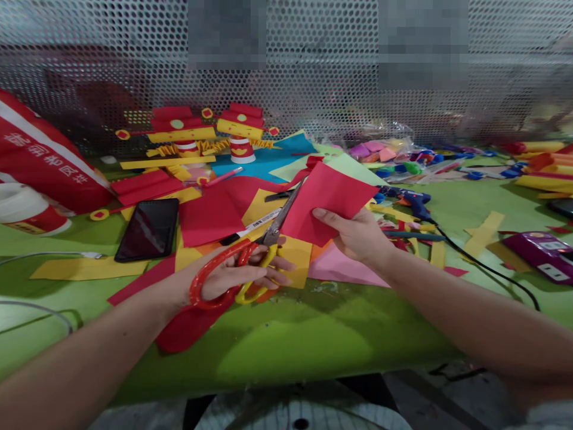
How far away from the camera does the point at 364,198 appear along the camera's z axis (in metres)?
0.236

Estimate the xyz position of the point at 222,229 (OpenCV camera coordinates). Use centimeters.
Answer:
(-11.1, 3.3, 31.1)

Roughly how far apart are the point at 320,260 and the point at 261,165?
1.183 feet

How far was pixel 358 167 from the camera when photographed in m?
0.455

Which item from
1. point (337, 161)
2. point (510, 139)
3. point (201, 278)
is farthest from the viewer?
point (510, 139)

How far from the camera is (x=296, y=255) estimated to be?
0.285m

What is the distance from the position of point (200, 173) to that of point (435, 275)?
20.42 inches

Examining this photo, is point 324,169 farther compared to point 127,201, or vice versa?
point 127,201

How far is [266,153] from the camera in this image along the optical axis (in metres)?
0.547

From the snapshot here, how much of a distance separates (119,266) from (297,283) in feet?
0.851

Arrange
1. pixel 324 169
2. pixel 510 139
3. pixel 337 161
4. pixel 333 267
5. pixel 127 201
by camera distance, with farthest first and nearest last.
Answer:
pixel 510 139 → pixel 337 161 → pixel 127 201 → pixel 333 267 → pixel 324 169

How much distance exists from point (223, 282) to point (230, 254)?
0.111ft

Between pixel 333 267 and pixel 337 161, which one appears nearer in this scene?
pixel 333 267

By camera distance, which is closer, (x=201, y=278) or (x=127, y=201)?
(x=201, y=278)

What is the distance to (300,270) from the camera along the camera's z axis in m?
0.256

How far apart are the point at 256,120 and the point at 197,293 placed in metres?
0.478

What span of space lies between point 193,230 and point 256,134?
336 millimetres

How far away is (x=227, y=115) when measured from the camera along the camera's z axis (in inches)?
17.00

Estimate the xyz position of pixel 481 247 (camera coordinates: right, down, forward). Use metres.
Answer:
(0.325, 0.074, 0.342)

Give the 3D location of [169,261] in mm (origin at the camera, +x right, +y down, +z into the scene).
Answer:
(-179, 93, 269)

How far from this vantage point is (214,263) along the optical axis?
159mm

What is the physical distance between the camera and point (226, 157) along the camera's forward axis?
533 millimetres

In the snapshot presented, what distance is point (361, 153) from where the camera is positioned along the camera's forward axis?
0.561 metres
